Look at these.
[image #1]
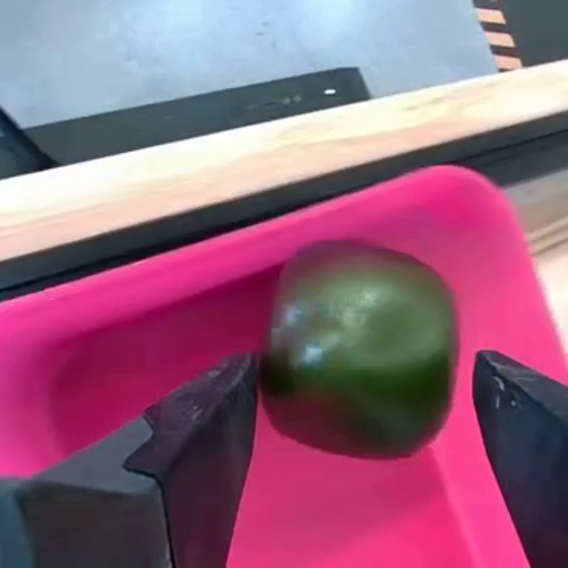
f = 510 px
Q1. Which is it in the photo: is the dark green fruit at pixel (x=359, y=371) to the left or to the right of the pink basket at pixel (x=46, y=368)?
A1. Right.

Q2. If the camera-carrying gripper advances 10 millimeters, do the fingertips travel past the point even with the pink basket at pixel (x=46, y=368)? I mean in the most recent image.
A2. Nope.

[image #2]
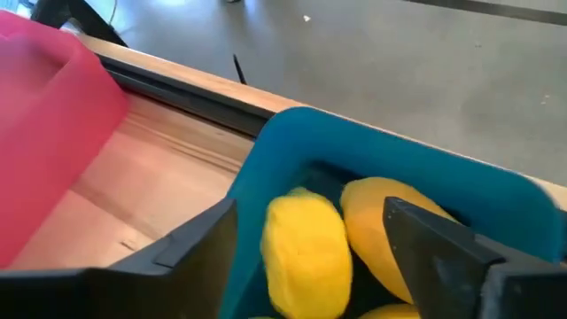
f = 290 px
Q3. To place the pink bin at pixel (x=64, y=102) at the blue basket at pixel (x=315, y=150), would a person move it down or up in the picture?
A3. Down.

